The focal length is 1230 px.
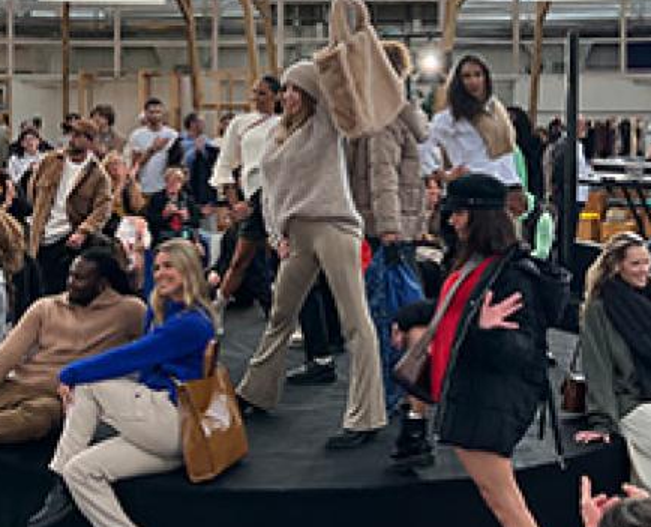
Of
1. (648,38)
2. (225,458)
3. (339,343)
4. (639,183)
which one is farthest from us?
(648,38)

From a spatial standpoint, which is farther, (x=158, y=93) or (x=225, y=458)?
(x=158, y=93)

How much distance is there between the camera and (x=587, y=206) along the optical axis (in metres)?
11.8

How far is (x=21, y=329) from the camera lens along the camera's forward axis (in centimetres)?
444

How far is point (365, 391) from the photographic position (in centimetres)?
447

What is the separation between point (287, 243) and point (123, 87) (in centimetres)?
1619

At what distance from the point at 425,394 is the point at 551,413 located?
404 millimetres

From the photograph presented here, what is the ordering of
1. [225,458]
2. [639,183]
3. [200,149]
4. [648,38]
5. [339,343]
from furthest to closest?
[648,38]
[200,149]
[639,183]
[339,343]
[225,458]

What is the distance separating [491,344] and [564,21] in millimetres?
17421

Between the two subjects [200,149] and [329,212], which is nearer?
[329,212]

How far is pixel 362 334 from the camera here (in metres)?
4.37

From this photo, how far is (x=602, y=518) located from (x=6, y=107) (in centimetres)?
1801

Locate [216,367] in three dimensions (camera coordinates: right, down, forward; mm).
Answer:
(-368, 350, 4169)

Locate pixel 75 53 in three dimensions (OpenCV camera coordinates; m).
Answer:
(-4.47, -3.76, 21.78)

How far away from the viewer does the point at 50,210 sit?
22.3ft

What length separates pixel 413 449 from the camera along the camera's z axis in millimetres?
4268

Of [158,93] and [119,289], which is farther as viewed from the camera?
[158,93]

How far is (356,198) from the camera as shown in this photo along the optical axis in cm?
463

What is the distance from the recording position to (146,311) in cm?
456

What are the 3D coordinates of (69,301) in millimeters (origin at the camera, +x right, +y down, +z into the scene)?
(-941, 138, 4513)

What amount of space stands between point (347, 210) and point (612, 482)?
146cm

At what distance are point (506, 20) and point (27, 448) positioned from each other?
16.7m

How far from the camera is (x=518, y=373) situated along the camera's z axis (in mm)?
3527
